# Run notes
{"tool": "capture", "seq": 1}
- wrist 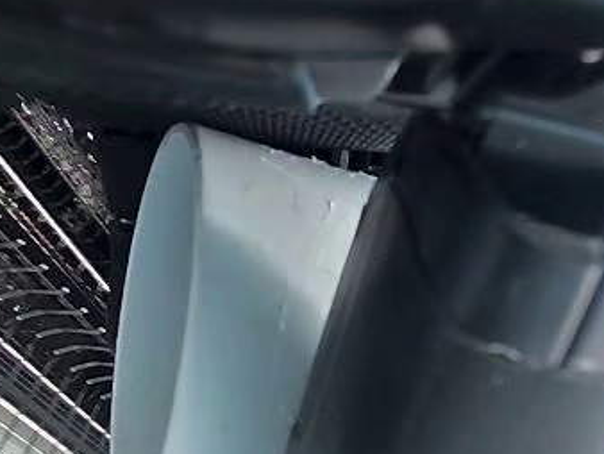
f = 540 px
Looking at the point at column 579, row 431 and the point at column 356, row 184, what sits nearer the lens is the point at column 579, row 431.
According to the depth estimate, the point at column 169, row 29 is 5.2 cm from the camera.
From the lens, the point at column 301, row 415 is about 7.5 cm away.
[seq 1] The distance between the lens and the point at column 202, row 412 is 8.4 cm.
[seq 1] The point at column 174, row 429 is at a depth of 8.4 cm.
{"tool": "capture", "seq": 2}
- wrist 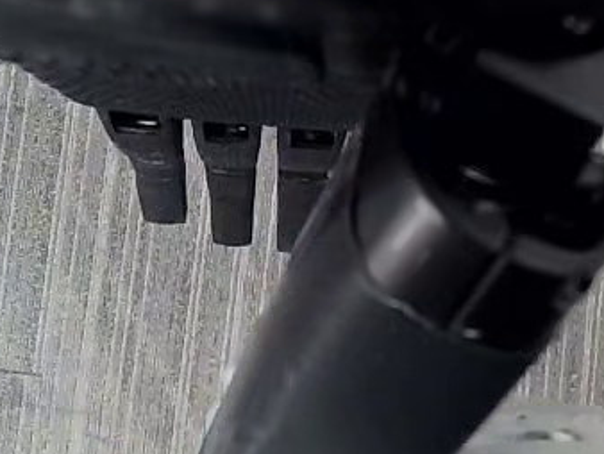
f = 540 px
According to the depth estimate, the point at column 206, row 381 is 62.5 cm from the camera.
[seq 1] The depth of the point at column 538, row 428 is 5.5 cm.
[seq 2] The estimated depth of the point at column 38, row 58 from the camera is 6.1 cm.
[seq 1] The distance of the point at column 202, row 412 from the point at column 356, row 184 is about 5.0 cm.
